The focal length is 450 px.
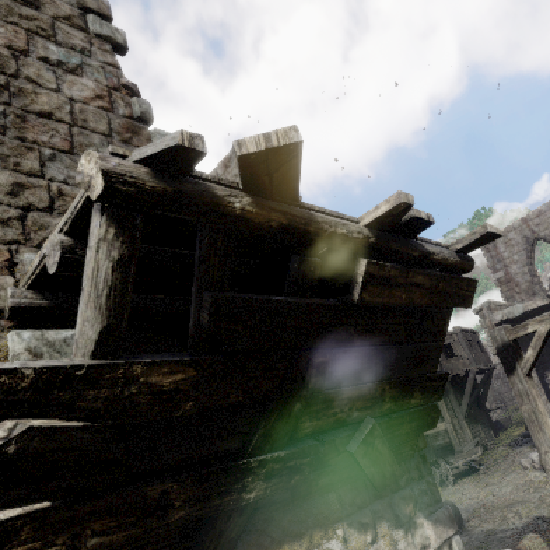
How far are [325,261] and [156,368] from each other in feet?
8.27

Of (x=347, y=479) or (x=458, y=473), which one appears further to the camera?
(x=458, y=473)

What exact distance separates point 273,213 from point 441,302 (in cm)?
324

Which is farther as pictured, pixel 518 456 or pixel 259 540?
pixel 518 456

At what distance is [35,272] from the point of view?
13.3 feet

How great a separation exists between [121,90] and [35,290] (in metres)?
3.29

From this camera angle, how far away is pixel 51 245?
3.67 m

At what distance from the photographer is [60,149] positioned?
17.5 feet

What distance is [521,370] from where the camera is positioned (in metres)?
6.82

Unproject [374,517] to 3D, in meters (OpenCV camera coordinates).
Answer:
(1.29, 3.13, 5.46)

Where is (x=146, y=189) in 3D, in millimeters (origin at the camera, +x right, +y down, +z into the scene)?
(-787, -529, 3048)

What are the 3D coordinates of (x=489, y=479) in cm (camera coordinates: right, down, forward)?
(891, 851, 1698)

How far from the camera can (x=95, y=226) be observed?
3113 mm

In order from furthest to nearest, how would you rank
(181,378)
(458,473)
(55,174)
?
(458,473) > (55,174) > (181,378)

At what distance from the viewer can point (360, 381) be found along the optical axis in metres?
5.12

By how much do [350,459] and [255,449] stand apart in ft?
5.21

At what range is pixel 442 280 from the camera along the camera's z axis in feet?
18.7

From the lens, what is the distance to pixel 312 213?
4.08m

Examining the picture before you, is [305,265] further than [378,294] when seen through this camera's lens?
No

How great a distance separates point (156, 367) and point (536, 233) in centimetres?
2408

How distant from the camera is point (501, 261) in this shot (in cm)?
2364

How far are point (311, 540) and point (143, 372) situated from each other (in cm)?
295

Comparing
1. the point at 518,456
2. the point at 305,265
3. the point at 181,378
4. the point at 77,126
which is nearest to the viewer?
the point at 181,378
